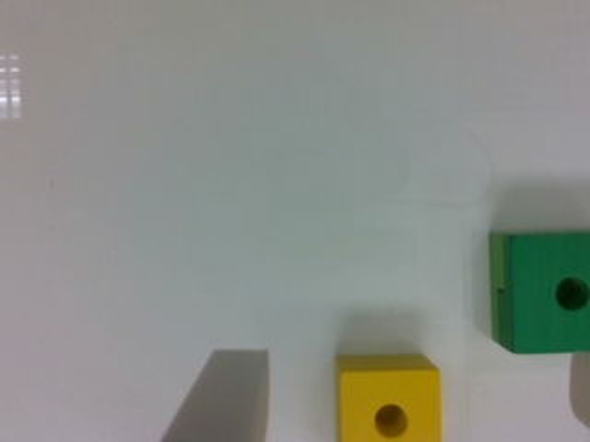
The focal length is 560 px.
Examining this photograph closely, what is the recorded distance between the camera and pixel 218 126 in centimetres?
29.0

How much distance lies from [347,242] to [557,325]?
10.5 cm

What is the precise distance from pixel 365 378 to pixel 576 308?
10.3 centimetres

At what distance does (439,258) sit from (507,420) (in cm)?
9.1

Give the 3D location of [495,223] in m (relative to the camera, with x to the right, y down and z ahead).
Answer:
(0.102, 0.002, 0.293)

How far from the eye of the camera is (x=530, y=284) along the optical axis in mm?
264

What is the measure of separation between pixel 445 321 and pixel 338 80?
13.6 cm

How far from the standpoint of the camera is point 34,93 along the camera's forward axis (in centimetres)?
28.9

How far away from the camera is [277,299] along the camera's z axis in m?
0.293

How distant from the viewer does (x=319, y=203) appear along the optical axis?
29.2cm

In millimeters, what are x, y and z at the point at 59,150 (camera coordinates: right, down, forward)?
(-120, -36, 290)

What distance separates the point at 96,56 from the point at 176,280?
0.121 meters

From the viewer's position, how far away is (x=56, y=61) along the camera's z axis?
289 millimetres

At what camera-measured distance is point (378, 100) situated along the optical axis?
291 mm

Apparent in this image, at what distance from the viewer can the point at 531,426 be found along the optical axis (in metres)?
0.295

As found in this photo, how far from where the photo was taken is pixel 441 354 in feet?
0.966

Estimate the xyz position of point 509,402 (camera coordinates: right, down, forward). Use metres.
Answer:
(0.110, 0.095, 0.295)

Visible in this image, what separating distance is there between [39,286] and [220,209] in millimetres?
100
